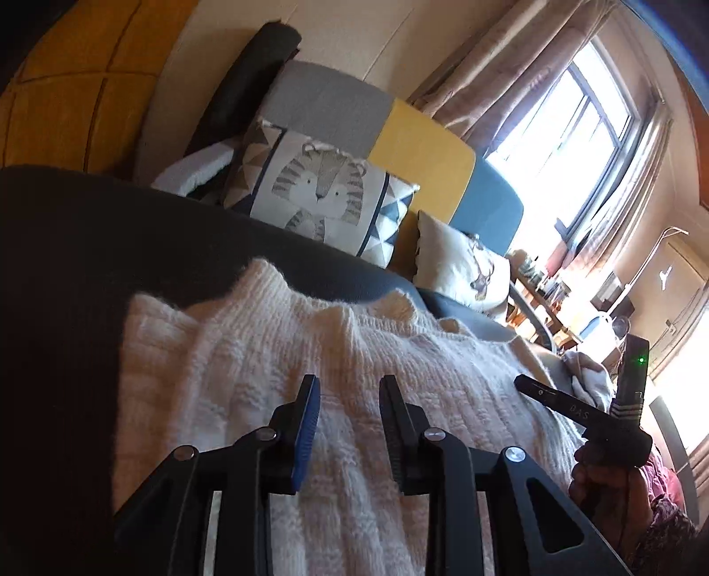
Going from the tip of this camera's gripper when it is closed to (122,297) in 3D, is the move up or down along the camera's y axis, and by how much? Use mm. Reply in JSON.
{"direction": "up", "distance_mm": 43}

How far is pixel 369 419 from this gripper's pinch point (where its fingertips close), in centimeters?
3.6

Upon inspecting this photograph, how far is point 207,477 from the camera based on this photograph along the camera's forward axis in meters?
0.062

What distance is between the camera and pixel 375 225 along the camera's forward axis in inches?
28.56

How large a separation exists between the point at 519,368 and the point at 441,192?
740 millimetres

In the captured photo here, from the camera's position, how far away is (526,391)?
0.230 meters

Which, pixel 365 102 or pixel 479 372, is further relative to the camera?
pixel 365 102

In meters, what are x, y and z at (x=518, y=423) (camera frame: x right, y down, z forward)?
(0.152, 0.102, 0.195)

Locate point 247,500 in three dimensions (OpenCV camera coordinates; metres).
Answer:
(-0.025, 0.047, 0.052)

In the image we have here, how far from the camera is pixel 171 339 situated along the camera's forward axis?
0.125 m

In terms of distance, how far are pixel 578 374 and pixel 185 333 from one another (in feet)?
2.817

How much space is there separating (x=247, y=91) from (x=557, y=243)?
1.904 meters

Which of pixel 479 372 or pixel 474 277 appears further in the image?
pixel 474 277

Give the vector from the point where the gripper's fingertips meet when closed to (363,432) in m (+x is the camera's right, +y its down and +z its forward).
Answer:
(0.008, 0.034, 0.012)

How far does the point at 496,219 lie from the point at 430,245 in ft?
1.328

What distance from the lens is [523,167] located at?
1.123 metres

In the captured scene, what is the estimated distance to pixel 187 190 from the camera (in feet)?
1.249

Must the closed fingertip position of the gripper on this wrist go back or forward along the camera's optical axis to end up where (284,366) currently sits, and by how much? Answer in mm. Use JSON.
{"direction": "forward", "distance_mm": 25}

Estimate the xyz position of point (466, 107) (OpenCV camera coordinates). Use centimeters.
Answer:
(45.7, -78.5, 76.6)

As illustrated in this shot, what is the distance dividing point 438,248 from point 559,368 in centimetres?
51.1

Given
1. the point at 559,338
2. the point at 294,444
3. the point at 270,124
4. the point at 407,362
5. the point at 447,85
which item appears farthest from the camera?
the point at 559,338

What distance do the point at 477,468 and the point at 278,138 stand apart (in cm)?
76.2

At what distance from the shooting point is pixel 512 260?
1378 mm

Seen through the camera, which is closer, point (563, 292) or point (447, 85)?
point (447, 85)

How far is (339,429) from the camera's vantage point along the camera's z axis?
0.460 feet

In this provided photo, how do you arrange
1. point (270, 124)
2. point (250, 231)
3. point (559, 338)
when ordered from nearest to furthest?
point (250, 231) < point (270, 124) < point (559, 338)

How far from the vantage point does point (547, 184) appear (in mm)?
1203
